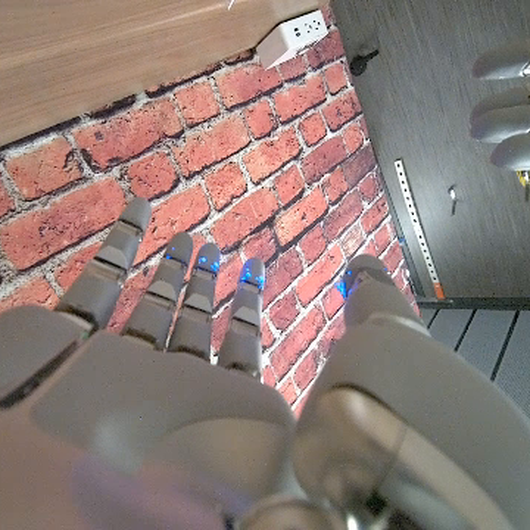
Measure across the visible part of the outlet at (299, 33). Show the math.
Actual size ≈ 15.1 cm
Edges: (257, 55), (324, 21)
Size in the image = √((324 - 257)² + (55 - 21)²) = 75 px
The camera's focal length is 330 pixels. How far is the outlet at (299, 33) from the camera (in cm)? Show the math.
Depth = focal length × actual size / size in the image = 330 × 15.1 / 75 = 66.4 cm
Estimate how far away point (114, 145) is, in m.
0.497
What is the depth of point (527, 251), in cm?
159.2
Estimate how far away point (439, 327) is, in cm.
190.3
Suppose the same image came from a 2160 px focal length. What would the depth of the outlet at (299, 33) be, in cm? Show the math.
Depth = focal length × actual size / size in the image = 2160 × 15.1 / 75 = 434.9 cm
